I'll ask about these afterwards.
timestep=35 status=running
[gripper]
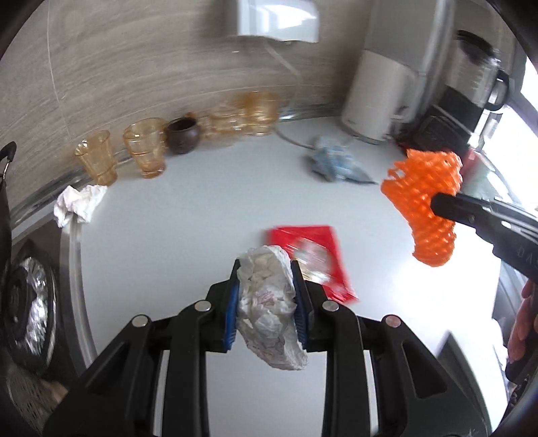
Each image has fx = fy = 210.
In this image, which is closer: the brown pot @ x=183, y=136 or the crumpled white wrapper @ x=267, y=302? The crumpled white wrapper
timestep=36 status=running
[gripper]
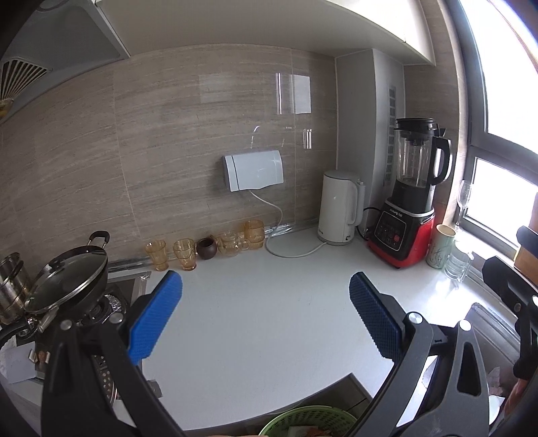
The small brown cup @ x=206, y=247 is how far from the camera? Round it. About 0.66 meters
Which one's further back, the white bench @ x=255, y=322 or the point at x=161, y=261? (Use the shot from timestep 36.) The point at x=161, y=261
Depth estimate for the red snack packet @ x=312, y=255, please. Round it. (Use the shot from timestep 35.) About 0.25 meters
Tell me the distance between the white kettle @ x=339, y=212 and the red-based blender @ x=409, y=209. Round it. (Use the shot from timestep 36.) About 0.24 meters
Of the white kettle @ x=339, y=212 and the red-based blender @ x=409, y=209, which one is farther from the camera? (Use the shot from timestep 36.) The white kettle
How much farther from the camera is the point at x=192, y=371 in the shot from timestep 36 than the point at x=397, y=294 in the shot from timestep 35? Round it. 0.10 meters
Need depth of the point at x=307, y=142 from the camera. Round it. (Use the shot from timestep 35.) About 0.43 meters
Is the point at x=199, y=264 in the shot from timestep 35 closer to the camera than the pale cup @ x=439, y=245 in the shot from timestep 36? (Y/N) Y
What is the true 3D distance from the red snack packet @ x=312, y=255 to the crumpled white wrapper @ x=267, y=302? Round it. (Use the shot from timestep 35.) About 0.18 meters
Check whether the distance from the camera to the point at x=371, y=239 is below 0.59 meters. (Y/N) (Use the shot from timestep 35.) Y
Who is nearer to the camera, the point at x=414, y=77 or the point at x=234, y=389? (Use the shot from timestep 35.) The point at x=234, y=389
